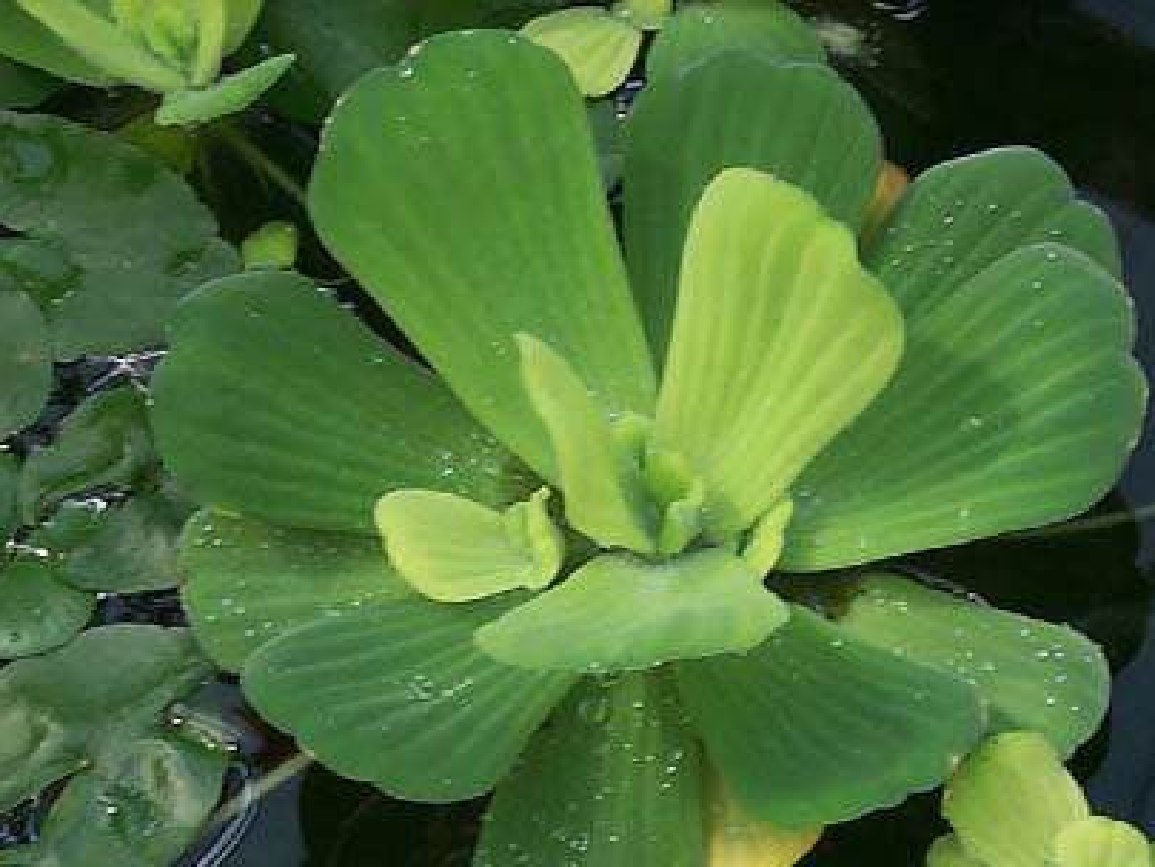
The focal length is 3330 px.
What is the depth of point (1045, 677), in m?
0.503
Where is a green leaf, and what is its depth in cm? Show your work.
Pixel: (483, 226)
Opposite edges: (409, 61), (551, 472)
Apparent size = sqrt((551 - 409)^2 + (472 - 61)^2) = 435 px
True size: about 6.8 cm
Depth = focal length * true size / apparent size = 3330 * 6.8 / 435 = 52.1 cm
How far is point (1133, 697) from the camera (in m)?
0.529
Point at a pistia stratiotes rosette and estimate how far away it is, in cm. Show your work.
Pixel: (643, 469)
Opposite edges: (189, 554), (1139, 375)
Apparent size = sqrt((1139 - 189)^2 + (554 - 375)^2) = 967 px
True size: about 14.8 cm
Depth = focal length * true size / apparent size = 3330 * 14.8 / 967 = 51.0 cm
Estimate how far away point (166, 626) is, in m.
0.536
